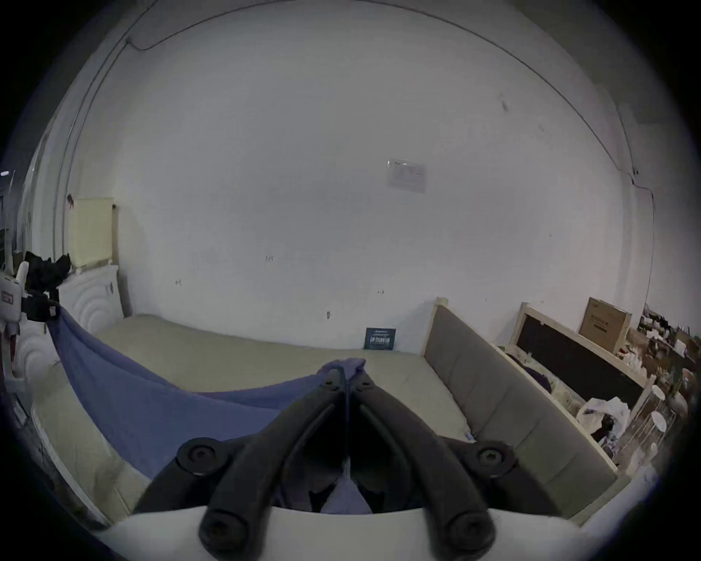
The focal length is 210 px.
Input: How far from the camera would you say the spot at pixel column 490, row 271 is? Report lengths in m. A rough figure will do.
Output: About 1.15 meters.
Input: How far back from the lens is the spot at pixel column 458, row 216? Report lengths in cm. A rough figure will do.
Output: It's 105 centimeters away.
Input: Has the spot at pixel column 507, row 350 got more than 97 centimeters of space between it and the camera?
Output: Yes
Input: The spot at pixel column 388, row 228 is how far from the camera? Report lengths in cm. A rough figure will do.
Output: I'd say 104 centimeters.
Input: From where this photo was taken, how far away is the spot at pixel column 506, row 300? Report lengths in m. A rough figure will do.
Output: Close to 1.22 meters.
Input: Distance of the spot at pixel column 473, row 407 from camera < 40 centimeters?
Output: No
